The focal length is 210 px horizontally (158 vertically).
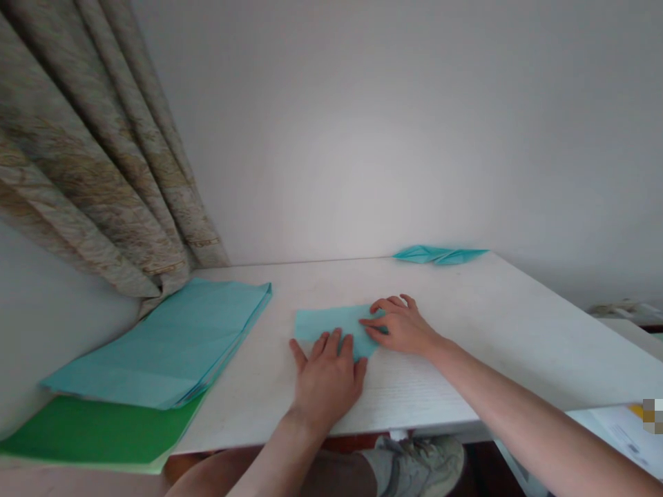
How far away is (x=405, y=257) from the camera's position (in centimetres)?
62.4

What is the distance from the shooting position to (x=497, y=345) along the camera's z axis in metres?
0.35

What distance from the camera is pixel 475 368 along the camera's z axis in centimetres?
27.9

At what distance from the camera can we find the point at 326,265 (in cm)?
62.0

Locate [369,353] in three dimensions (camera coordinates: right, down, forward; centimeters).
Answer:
(6.5, 23.4, 36.7)

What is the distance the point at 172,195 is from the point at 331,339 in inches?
18.53

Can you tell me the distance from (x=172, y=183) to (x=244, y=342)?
0.42 m

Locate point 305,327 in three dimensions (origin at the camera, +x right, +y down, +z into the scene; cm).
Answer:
(-4.7, 19.7, 42.1)

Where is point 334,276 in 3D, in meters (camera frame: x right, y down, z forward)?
(0.011, 0.096, 0.567)

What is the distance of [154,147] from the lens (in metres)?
0.36

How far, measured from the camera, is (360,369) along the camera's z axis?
328 mm

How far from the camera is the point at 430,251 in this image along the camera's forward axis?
2.018 ft

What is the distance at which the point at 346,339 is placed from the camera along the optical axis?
0.38 m

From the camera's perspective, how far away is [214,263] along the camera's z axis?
63.2 cm

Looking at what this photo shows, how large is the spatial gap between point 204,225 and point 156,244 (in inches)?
5.22

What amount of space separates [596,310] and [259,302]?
4.934 feet
